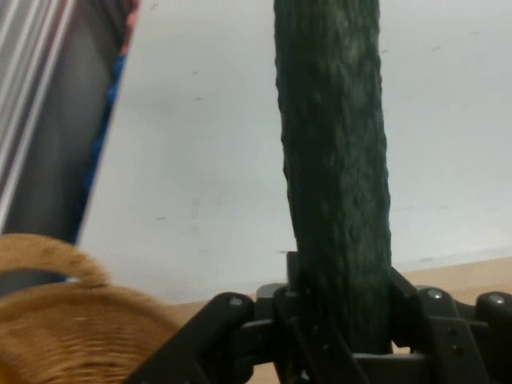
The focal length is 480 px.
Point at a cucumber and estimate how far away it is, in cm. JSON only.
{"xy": [328, 60], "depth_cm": 12.8}
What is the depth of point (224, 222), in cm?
44.7
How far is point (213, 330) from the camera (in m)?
0.118
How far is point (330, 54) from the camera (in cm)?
12.8
